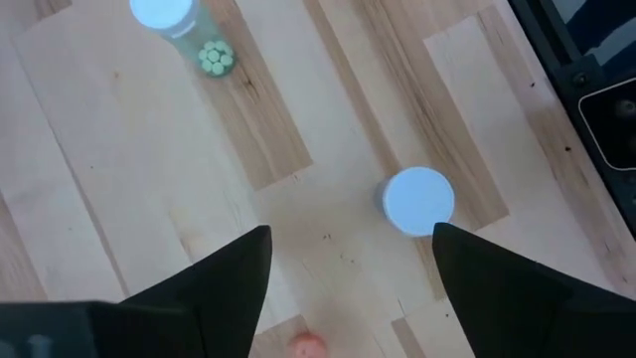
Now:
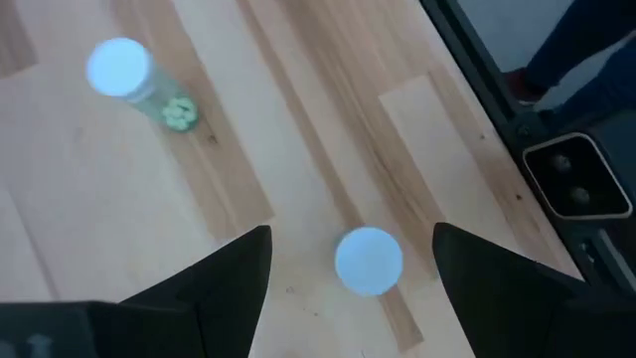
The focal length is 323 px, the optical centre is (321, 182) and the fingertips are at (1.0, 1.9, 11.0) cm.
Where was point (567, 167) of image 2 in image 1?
[630, 113]
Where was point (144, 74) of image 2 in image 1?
[188, 6]
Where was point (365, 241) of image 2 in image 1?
[414, 181]
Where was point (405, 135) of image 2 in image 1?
[450, 81]
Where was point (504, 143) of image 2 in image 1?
[556, 91]
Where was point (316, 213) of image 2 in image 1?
[355, 162]
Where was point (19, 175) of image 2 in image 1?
[61, 117]
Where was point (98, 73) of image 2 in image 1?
[141, 5]
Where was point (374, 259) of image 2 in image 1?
[422, 198]
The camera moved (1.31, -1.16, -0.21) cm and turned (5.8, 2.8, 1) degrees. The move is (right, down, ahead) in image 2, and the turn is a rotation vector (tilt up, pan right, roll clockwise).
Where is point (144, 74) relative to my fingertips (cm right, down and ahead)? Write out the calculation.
In image 1: (188, 6)
Lens distortion: small
Without the rotation = (188, 6) rotated by (-5.8, -2.8, -1) degrees = (173, 46)
Parallax in x = 173 - 144 = 29 px
Pixels from centre = 173 - 321 = -148 px
Depth = (focal length * move right - pixels from centre * move ahead) / parallax = (323 * 1.31 - (-148) * (-0.21)) / 29 = (423.13 - 31.08) / 29 = 392.05 / 29 = 13.5 cm
Right of the camera = (x - centre x) * depth / focal length = (144 - 321) * 13.5 / 323 = -7.4 cm
Down from the camera = (y - centre y) * depth / focal length = (74 - 182) * 13.5 / 323 = -4.5 cm
From the fingertips = (right, down, depth) - fingertips = (-7.4, -4.5, 13.5) - (1.0, 1.9, 11.0) = (-8.4, -6.4, 2.5) cm
Between the fingers? no
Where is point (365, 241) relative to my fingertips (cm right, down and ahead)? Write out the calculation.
In image 1: (414, 181)
Lens distortion: small
Without the rotation = (414, 181) rotated by (-5.8, -2.8, -1) degrees = (398, 212)
Parallax in x = 398 - 365 = 33 px
Pixels from centre = 398 - 321 = 77 px
Depth = (focal length * move right - pixels from centre * move ahead) / parallax = (323 * 1.31 - 77 * (-0.21)) / 33 = (423.13 - (-16.17)) / 33 = 439.3 / 33 = 13.3 cm
Right of the camera = (x - centre x) * depth / focal length = (365 - 321) * 13.3 / 323 = 1.8 cm
Down from the camera = (y - centre y) * depth / focal length = (241 - 182) * 13.3 / 323 = 2.4 cm
From the fingertips = (right, down, depth) - fingertips = (1.8, 2.4, 13.3) - (1.0, 1.9, 11.0) = (0.8, 0.5, 2.3) cm
Between the fingers? no
